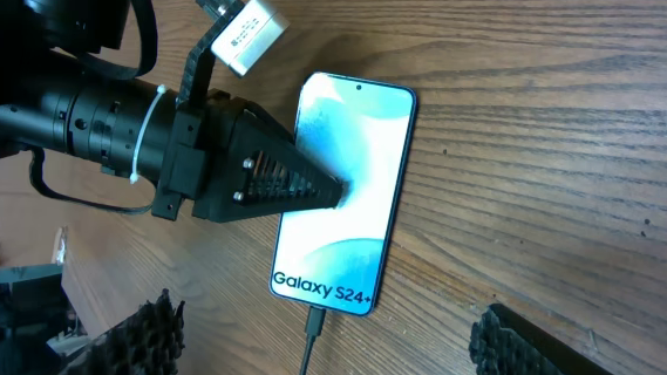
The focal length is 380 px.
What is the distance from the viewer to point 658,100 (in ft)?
0.550

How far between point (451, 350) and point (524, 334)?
171mm

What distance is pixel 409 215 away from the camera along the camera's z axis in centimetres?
25.0

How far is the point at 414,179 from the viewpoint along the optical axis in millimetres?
248

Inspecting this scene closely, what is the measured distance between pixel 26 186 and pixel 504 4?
828 millimetres

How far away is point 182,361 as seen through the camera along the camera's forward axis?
1.451 feet

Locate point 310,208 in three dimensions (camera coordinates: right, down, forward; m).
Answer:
(-0.015, 0.013, 0.247)

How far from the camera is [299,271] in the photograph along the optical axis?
10.91 inches

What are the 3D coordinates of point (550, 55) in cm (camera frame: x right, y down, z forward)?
(11.4, -6.9, 19.6)

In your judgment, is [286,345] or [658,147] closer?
[658,147]

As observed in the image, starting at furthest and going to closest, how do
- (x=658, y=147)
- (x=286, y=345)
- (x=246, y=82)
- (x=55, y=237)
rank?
(x=55, y=237) > (x=246, y=82) > (x=286, y=345) > (x=658, y=147)

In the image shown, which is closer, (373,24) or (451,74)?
(451,74)

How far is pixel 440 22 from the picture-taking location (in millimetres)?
238

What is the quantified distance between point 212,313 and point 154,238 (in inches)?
6.17

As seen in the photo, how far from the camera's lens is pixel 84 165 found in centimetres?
69.5

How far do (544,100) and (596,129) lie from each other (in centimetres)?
2.9

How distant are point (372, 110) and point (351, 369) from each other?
0.188 m

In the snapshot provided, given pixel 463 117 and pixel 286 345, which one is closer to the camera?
pixel 463 117

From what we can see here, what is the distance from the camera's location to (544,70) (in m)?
0.198

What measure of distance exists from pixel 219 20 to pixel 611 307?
0.791 ft

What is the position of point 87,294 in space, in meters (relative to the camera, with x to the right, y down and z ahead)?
(-0.430, 0.187, 0.667)

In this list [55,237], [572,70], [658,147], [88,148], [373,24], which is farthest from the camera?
[55,237]

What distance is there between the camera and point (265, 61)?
1.156 ft
